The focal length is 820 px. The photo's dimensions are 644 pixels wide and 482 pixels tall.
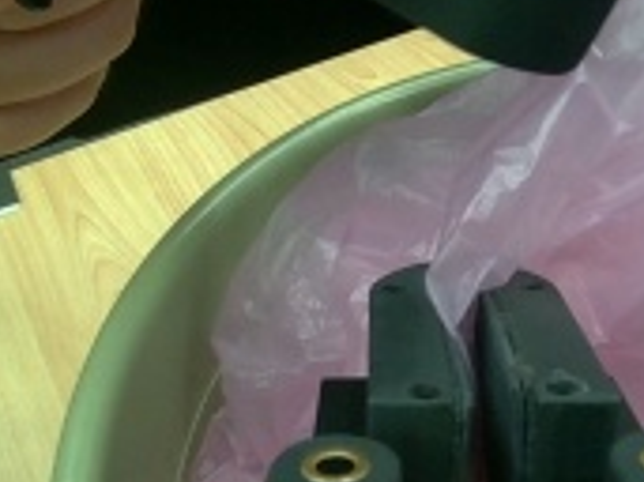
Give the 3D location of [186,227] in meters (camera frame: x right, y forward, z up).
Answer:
(-0.027, 0.167, 0.002)

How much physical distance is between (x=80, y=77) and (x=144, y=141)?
0.403 metres

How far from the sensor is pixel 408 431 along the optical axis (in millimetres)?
77

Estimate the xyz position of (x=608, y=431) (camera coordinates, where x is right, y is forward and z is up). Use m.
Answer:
(0.027, 0.075, -0.018)

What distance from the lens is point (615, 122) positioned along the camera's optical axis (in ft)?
0.394

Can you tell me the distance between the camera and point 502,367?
86 mm

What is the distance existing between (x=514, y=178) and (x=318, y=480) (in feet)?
0.212

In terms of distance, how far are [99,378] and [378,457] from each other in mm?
82

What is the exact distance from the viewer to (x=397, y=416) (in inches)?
3.03

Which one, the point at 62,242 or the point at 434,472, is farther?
the point at 62,242

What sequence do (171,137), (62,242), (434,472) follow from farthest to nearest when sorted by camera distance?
1. (171,137)
2. (62,242)
3. (434,472)

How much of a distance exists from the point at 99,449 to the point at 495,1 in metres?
0.088

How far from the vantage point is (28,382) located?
40.5cm

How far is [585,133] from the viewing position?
0.393ft

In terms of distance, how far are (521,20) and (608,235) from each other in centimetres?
4.2

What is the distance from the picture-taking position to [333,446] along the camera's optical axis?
72 millimetres

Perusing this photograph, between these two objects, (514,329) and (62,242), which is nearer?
(514,329)

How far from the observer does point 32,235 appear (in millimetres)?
488

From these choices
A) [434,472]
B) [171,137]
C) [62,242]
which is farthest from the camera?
[171,137]

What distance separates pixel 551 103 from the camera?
122mm

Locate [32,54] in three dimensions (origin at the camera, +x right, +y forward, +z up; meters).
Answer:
(-0.048, 0.142, 0.031)

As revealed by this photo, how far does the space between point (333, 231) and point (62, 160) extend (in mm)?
420
